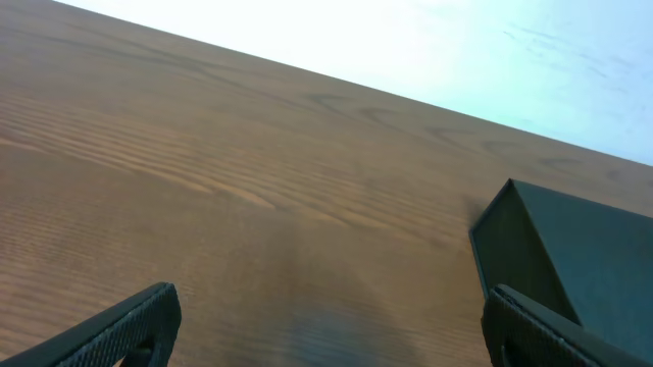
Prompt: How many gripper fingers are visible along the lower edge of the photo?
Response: Two gripper fingers are visible.

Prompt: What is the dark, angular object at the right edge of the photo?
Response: A dark, box-like object

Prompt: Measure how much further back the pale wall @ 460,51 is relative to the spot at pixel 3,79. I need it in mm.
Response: 203 mm.

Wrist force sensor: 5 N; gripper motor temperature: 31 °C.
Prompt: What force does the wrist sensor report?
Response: 5 N

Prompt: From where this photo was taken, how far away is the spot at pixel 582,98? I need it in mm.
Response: 602 mm.

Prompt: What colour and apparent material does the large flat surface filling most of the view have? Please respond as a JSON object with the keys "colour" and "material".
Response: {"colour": "brown", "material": "wood or wood-effect"}

